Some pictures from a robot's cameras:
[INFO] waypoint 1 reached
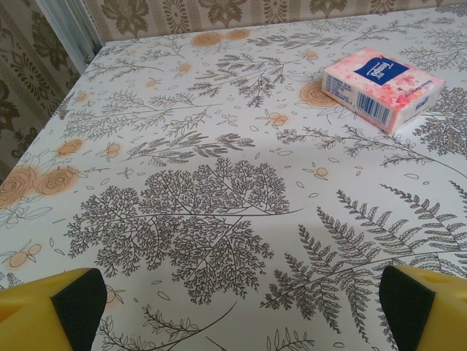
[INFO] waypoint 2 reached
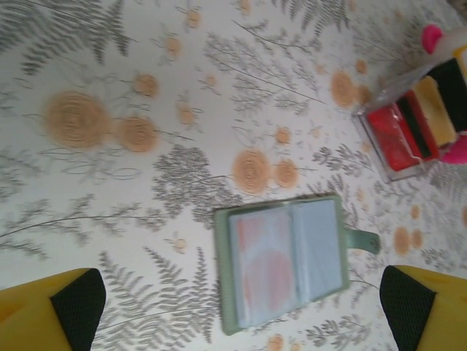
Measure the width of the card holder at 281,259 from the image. 103 mm
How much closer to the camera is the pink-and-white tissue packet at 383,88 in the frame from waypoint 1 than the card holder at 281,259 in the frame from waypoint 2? 50 mm
